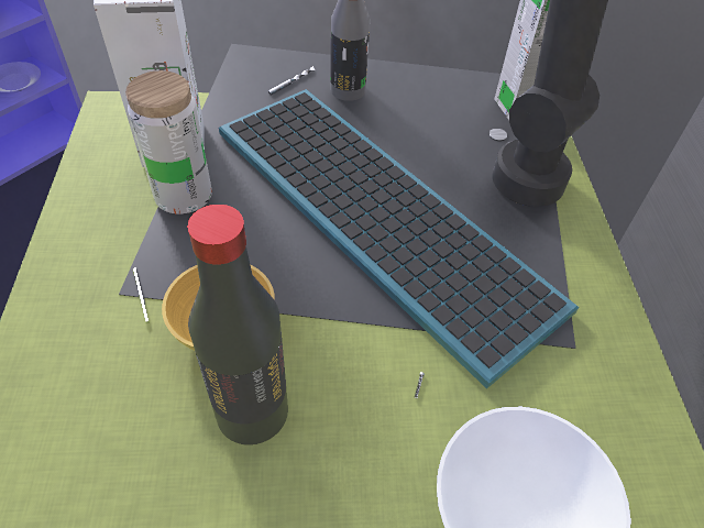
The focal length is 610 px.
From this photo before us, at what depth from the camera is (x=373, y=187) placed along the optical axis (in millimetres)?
667

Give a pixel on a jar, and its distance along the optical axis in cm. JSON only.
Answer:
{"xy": [169, 141], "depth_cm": 57.2}

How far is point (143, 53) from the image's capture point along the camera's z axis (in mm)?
589

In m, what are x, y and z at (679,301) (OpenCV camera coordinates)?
(0.492, 0.057, 0.903)

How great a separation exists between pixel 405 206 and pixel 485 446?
10.64 inches

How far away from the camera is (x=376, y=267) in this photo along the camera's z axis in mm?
600

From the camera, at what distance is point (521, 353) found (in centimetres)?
54.5

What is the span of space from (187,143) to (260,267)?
0.14 meters

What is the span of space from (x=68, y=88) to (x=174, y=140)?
4.760 feet

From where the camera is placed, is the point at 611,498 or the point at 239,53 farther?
the point at 239,53

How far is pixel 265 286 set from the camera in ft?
1.83

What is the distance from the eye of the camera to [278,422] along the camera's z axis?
19.45 inches

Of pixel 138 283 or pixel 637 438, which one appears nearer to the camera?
pixel 637 438

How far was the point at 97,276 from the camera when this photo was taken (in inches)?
23.56

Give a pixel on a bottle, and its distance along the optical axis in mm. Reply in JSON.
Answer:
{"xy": [235, 331], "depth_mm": 380}

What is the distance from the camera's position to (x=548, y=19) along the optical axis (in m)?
0.56

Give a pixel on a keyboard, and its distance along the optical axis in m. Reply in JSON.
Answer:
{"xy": [403, 235], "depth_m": 0.624}

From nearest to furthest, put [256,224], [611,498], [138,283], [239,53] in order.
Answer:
1. [611,498]
2. [138,283]
3. [256,224]
4. [239,53]

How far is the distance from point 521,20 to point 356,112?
224 millimetres

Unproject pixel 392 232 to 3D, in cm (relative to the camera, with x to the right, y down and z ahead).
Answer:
(4.1, -3.2, 62.8)
